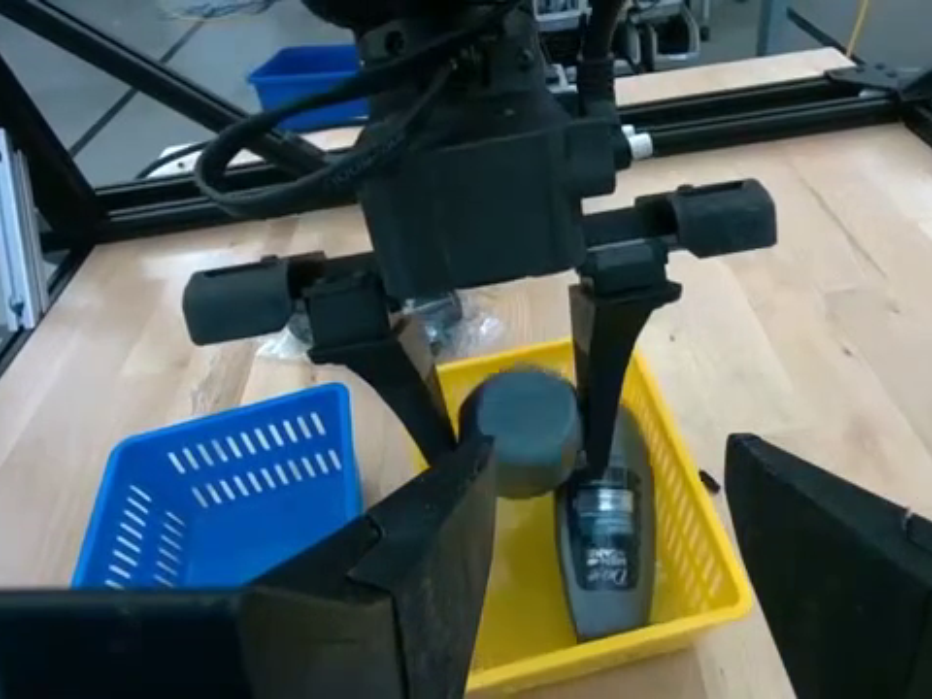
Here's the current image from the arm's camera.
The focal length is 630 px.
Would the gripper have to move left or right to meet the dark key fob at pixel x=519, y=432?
left
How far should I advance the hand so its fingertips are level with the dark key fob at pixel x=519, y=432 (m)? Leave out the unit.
0.081
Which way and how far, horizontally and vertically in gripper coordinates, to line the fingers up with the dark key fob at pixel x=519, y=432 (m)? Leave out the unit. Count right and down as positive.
[-0.020, 0.036]
